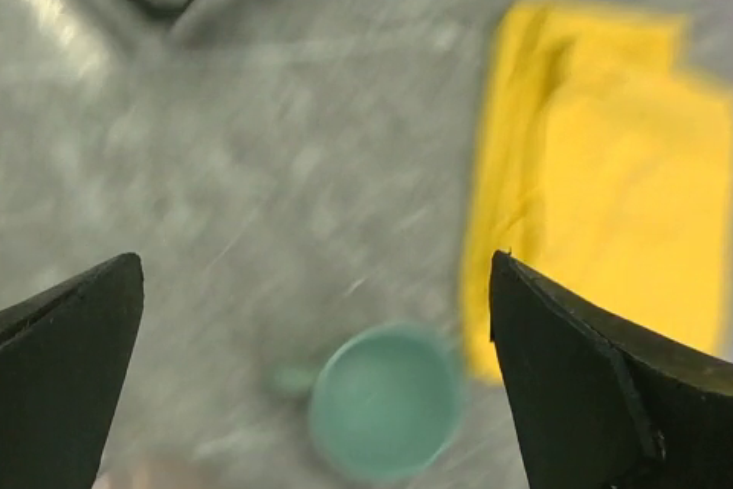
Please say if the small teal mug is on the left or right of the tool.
Right, no doubt.
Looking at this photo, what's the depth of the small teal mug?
356 mm or so.
